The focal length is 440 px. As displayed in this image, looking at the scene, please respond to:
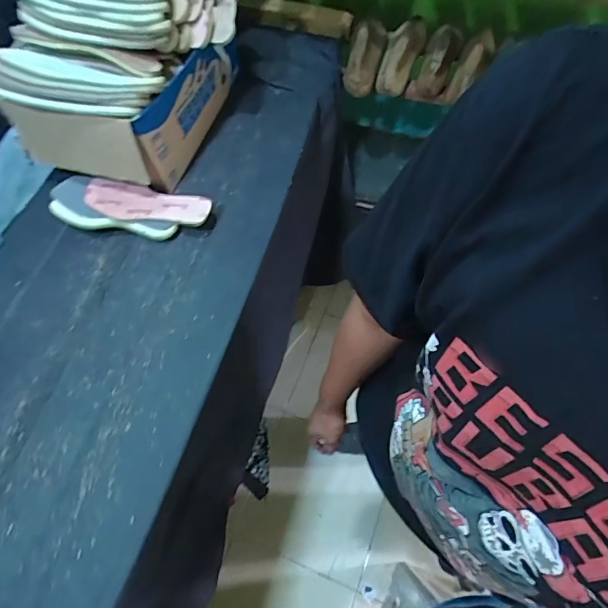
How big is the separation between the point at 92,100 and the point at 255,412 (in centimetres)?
85.3

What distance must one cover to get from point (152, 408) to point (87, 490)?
136 millimetres

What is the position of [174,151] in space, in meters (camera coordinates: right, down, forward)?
(-0.230, -0.271, 0.783)

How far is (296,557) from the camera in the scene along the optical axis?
134.4 cm

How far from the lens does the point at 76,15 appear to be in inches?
26.91

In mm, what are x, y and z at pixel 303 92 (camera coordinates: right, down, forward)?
(-1, -450, 936)

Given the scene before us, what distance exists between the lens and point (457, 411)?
0.953ft

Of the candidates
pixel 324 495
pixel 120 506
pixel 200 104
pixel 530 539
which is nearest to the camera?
pixel 530 539

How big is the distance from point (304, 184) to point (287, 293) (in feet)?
0.861

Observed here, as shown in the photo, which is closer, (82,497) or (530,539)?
(530,539)

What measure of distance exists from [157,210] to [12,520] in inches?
20.05

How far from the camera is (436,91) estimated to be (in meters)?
0.930

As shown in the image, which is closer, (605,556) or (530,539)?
(605,556)

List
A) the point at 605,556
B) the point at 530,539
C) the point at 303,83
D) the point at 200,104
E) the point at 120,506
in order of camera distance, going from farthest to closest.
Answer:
the point at 303,83 > the point at 200,104 > the point at 120,506 > the point at 530,539 > the point at 605,556

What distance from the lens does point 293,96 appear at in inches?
36.67

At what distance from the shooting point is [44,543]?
59.5 centimetres

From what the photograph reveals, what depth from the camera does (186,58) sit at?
2.500 feet

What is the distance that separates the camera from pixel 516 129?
0.224 m

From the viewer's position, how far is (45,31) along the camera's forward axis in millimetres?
697

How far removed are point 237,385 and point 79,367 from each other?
0.458 m

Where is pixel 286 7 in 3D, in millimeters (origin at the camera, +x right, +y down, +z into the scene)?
(-40, -684, 1017)

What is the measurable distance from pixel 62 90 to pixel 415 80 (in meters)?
0.675

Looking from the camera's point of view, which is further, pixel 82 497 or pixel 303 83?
pixel 303 83
